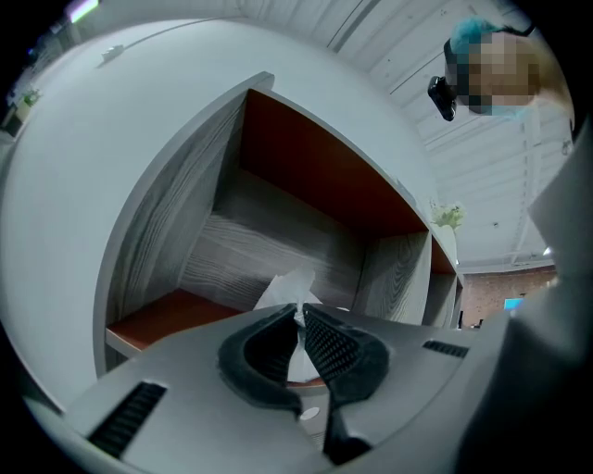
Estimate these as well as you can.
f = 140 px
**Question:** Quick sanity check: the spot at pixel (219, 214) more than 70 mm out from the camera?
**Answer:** yes

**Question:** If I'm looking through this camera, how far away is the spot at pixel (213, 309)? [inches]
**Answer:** 5.7 in.

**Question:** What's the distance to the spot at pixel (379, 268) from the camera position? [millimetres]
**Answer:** Estimated at 237 mm.

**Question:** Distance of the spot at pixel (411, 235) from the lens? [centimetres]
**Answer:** 19.7 cm or so.

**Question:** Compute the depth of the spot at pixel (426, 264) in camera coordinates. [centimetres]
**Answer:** 16.3 cm.

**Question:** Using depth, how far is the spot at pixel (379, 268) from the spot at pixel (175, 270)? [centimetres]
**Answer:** 31.0 cm or so.

